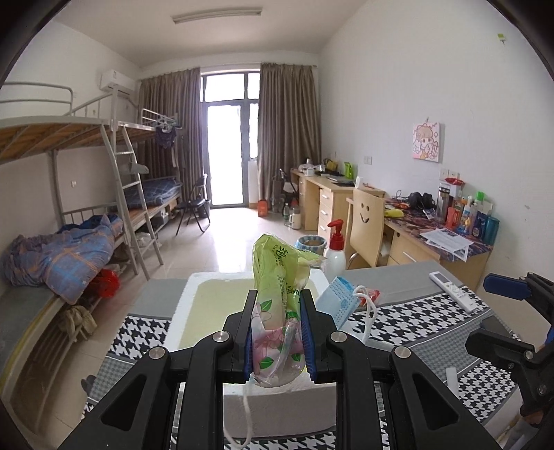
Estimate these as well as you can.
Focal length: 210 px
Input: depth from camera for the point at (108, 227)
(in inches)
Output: 47.1 in
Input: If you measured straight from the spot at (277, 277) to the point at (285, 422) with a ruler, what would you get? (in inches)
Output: 7.3 in
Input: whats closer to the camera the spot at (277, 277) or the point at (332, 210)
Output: the spot at (277, 277)
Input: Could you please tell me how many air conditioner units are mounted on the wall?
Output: There is one air conditioner unit on the wall.
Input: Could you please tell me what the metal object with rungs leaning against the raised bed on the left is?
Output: It is a ladder for the bunk bed.
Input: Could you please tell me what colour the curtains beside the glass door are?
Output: Greyish brown
